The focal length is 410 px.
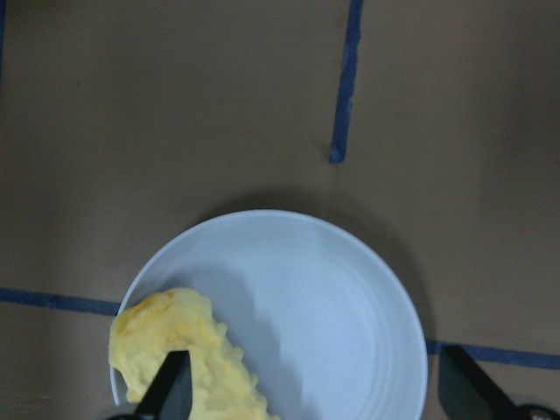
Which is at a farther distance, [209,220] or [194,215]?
[194,215]

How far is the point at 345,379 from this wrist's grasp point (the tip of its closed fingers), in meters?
0.125

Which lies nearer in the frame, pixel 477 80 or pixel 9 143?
pixel 477 80

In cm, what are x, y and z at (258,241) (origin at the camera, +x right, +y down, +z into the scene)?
(-1.4, 1.9, 26.1)

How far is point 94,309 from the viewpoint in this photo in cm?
28.4

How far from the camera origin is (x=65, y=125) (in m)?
0.277

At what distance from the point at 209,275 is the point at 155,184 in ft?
0.236

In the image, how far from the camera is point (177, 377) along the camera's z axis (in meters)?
0.128

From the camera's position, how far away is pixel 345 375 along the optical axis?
0.884ft

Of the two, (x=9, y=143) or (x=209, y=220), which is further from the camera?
(x=9, y=143)

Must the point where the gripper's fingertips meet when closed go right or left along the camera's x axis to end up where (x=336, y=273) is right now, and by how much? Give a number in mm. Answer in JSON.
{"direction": "right", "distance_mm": 23}

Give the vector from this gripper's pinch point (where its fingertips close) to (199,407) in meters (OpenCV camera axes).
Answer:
(-0.058, 0.053, 0.070)

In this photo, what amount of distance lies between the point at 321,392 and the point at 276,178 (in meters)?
0.146

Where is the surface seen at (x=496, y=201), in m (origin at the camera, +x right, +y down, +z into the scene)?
(0.138, -0.006, 0.260)

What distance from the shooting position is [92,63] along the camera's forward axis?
0.895 feet

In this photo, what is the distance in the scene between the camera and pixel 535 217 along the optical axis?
25.9 cm

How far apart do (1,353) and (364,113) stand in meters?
0.305

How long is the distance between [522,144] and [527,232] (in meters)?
0.056

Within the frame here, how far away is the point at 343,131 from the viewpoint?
264mm

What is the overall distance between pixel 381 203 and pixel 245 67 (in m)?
0.126

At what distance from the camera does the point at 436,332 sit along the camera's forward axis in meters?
0.268

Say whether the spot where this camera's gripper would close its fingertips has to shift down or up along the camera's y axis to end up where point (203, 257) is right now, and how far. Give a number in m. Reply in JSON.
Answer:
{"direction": "up", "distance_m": 0.027}

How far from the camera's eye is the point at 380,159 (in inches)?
10.39

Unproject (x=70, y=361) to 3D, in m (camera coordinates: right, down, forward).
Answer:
(-0.149, 0.107, 0.287)

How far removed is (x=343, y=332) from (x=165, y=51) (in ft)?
0.720
